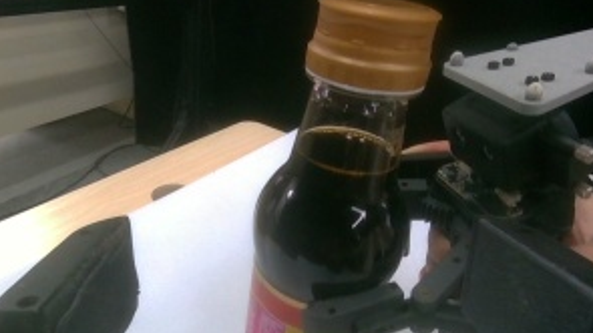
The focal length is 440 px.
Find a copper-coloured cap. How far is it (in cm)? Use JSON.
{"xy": [374, 35], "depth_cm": 13.0}
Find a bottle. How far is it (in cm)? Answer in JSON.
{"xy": [332, 223], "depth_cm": 16.0}
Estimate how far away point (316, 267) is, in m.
0.165
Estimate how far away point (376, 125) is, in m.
0.146
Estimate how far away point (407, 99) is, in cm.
14.2
